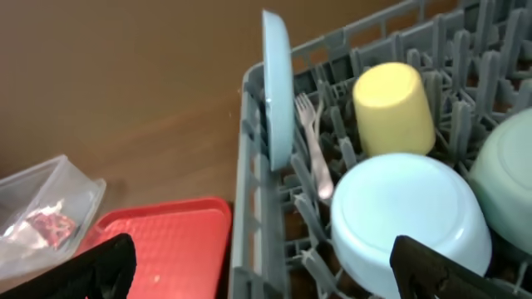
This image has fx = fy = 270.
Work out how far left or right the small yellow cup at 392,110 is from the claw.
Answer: Looks like 11.0 centimeters right.
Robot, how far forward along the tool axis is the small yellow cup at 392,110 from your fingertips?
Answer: Roughly 15.2 centimeters ahead of the tips.
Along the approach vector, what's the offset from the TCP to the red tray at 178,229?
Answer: 24.4 centimeters more.
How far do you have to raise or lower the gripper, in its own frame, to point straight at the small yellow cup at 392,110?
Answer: Should be 0.5 centimeters up.
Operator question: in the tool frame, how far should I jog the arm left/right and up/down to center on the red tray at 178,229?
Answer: It's 12.9 centimeters left and 20.7 centimeters down.
